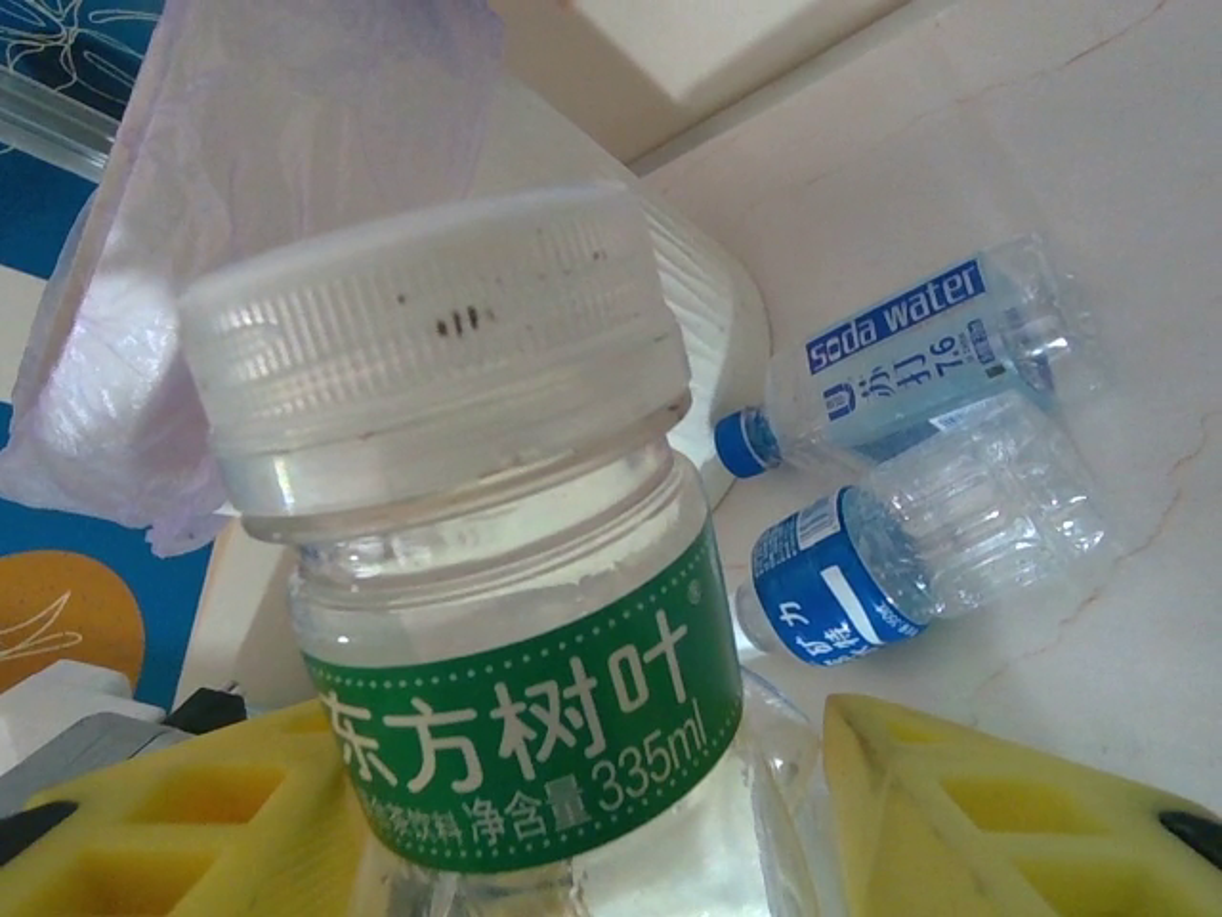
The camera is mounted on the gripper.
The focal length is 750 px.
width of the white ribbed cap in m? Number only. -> 0.021
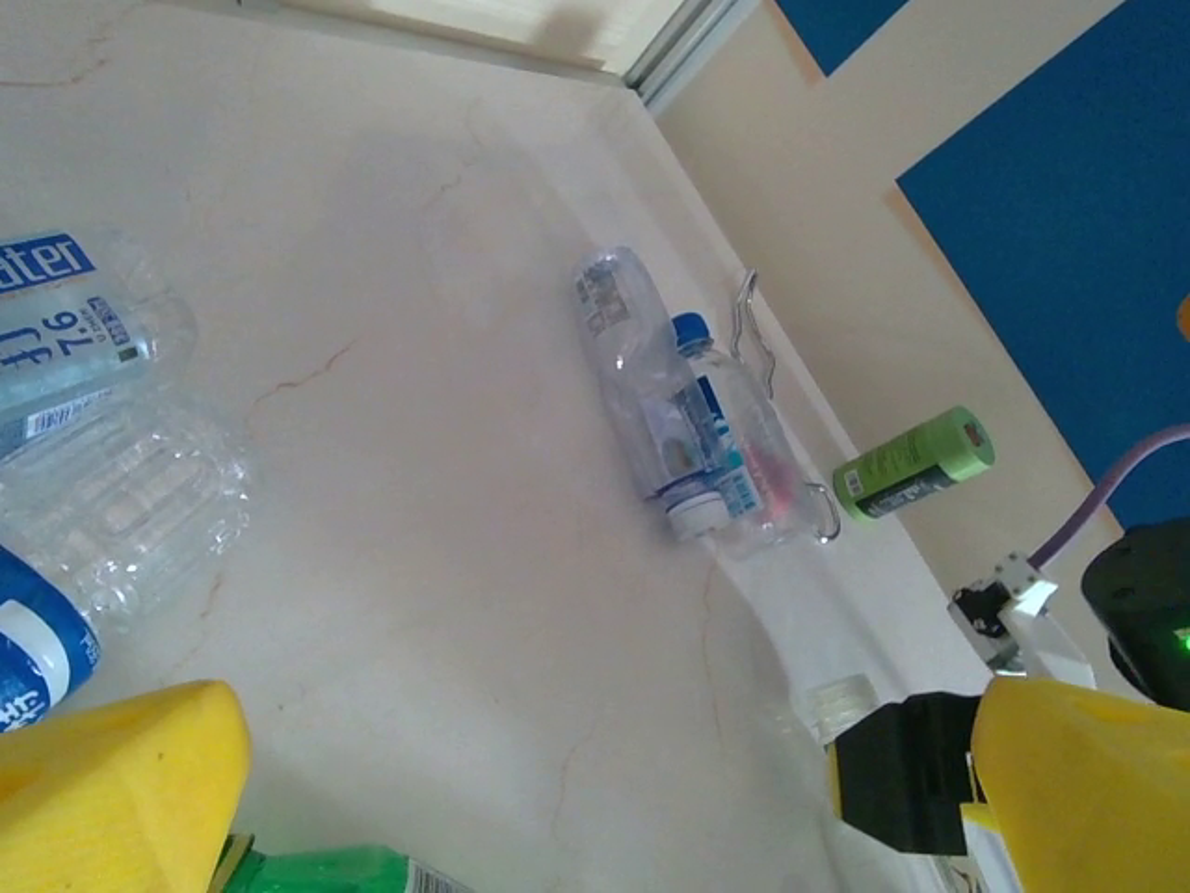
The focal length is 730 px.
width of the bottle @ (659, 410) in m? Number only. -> 0.055
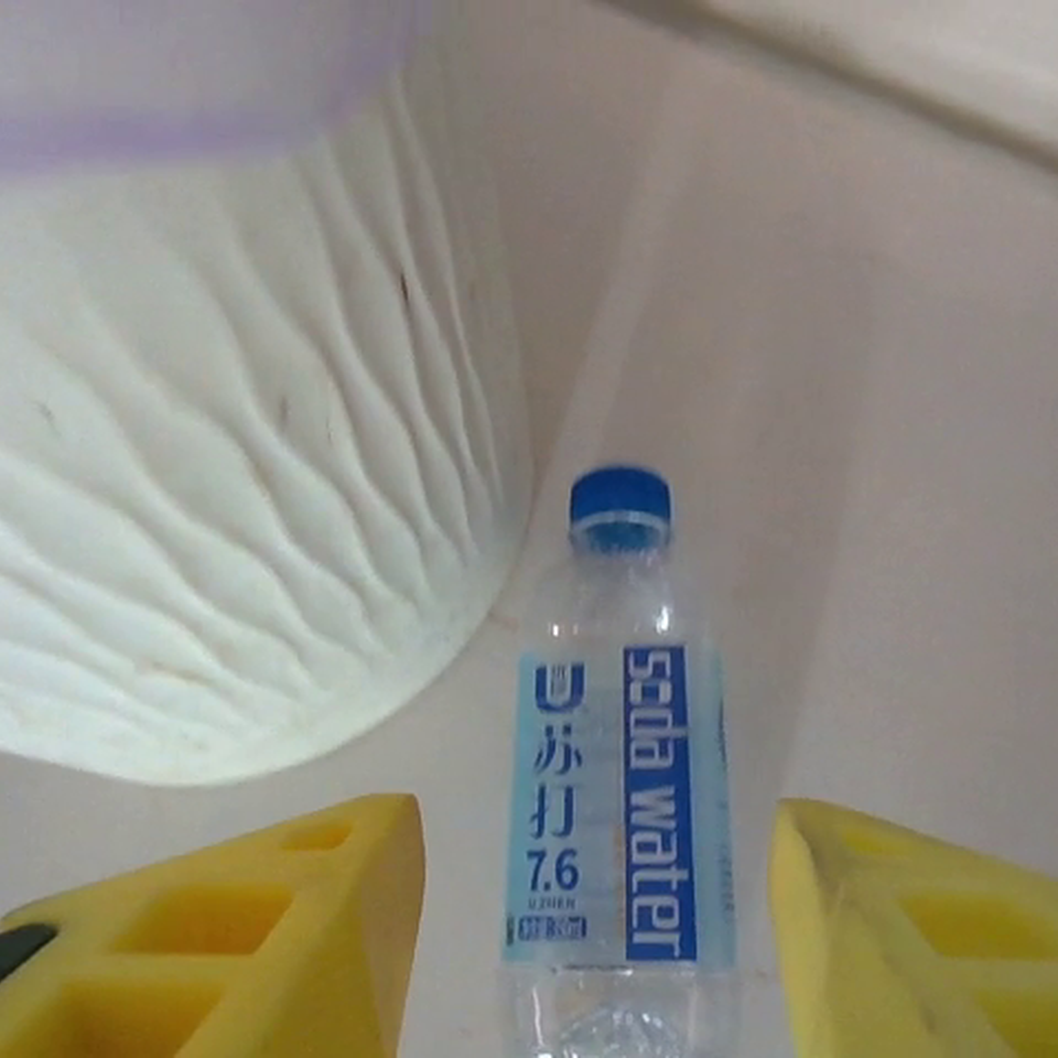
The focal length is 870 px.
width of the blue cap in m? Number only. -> 0.031
